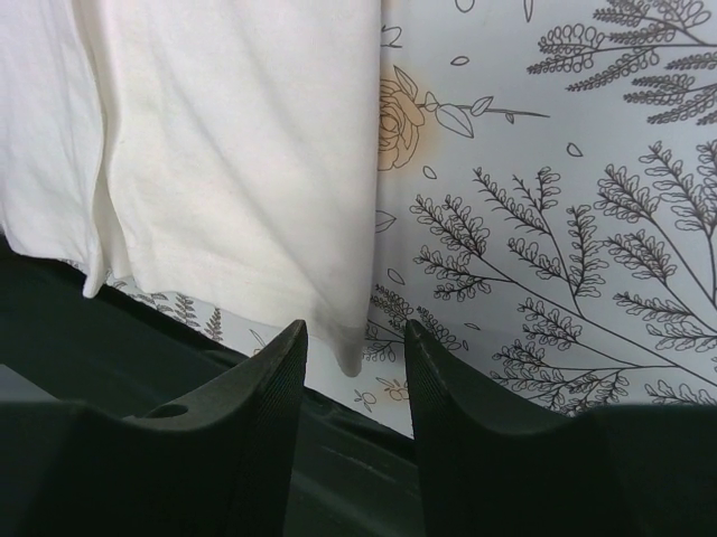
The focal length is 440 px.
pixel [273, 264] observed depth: 157 millimeters
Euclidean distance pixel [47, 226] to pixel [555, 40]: 227 millimeters
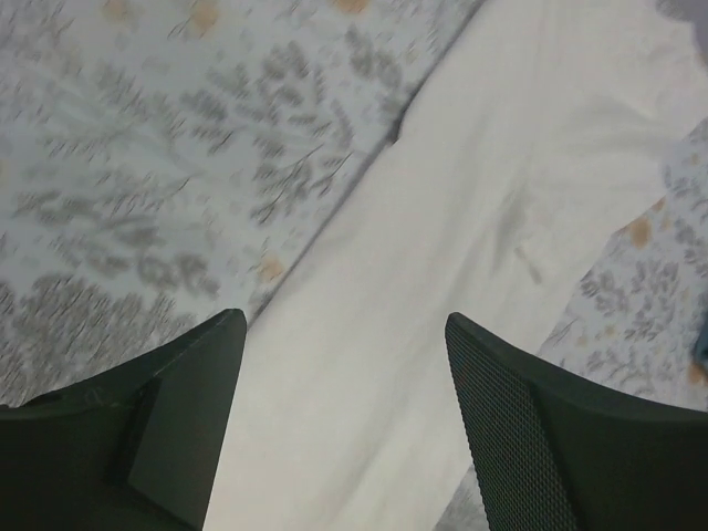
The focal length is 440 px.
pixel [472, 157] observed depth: 318 millimeters
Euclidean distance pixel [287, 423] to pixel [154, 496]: 210 millimeters
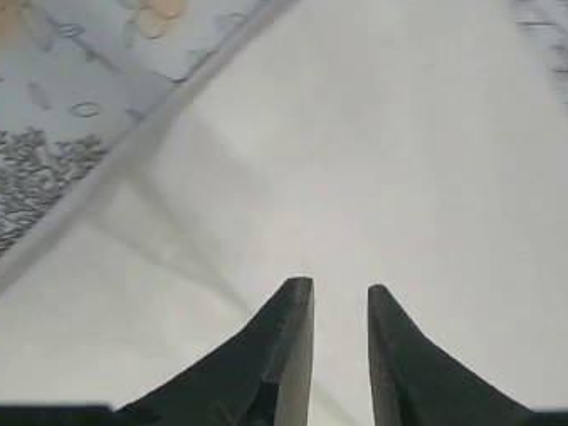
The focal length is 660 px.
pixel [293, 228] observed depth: 218 millimeters
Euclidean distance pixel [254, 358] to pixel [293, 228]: 122 millimeters
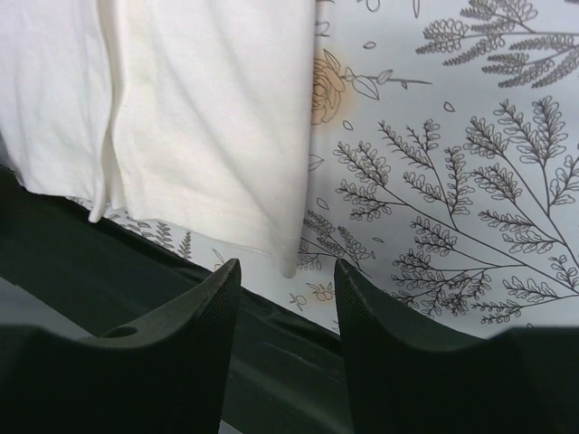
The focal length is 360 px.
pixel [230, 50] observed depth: 151 millimeters
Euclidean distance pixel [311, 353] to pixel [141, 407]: 156 millimeters
